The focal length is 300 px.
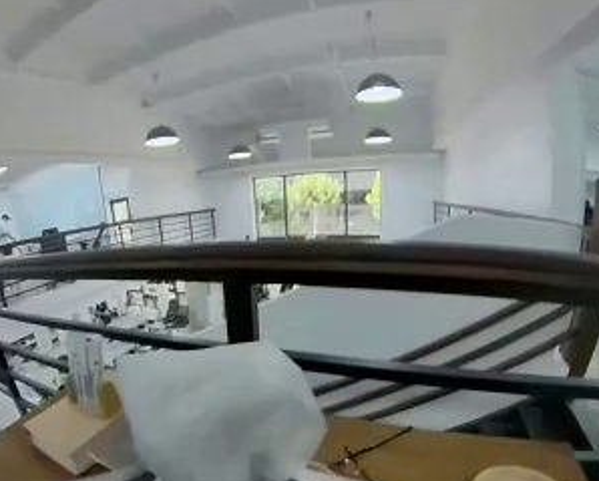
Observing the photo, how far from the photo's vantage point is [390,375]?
52.9 cm

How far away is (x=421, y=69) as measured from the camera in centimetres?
501.3

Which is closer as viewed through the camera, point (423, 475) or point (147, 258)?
point (423, 475)

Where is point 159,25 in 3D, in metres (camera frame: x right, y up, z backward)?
(-1.601, 2.868, -3.373)

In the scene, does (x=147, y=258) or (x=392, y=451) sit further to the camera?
(x=147, y=258)

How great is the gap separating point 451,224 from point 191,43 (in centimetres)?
391.9

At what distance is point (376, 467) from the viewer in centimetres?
39.0

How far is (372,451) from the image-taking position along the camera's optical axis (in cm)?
41.9

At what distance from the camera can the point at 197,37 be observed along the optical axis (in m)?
3.67

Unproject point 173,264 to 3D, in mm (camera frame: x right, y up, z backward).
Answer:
(-246, -43, -563)

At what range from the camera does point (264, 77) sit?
4866 mm

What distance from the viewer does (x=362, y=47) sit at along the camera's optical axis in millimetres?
4533

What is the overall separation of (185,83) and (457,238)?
4933mm

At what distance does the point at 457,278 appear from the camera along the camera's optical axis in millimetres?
450

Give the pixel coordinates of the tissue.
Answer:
(206, 469)

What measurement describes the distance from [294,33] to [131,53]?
2.29m

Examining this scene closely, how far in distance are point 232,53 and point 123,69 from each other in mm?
1628
